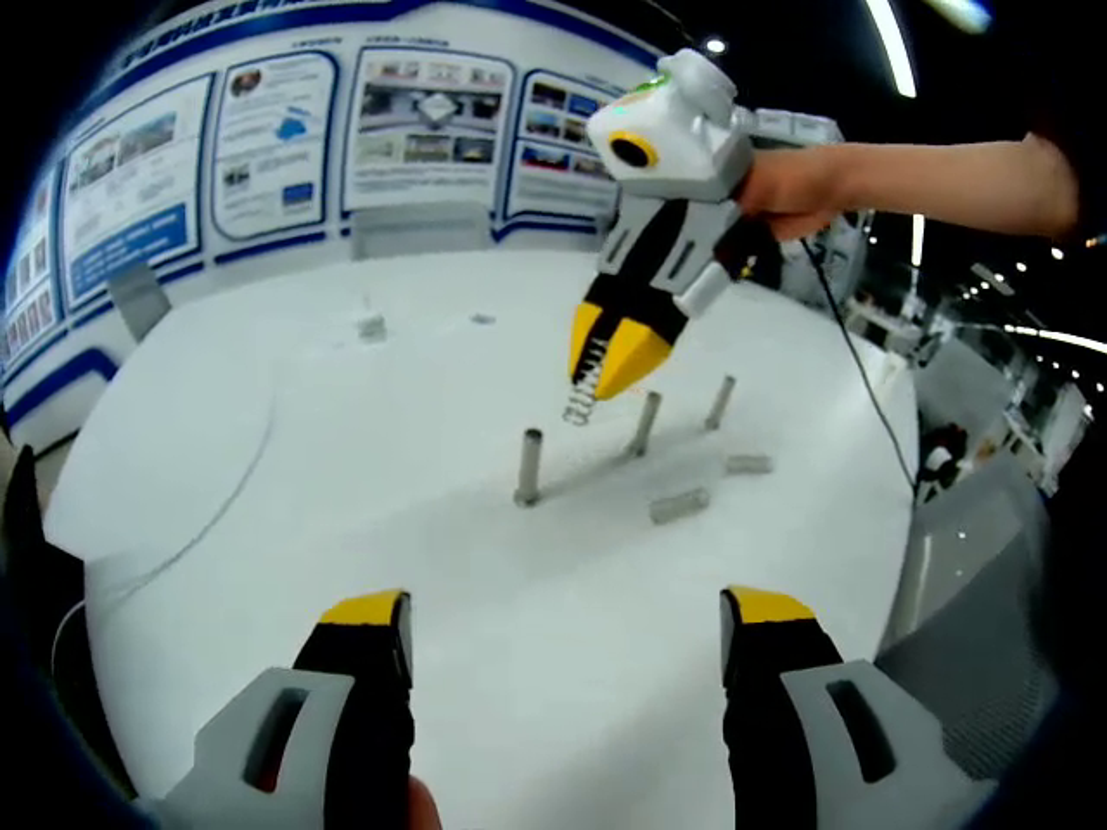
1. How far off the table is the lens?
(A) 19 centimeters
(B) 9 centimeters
(A)
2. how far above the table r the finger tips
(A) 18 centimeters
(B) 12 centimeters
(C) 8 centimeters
(C)
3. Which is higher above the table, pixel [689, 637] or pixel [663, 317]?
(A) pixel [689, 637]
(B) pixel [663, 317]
(B)
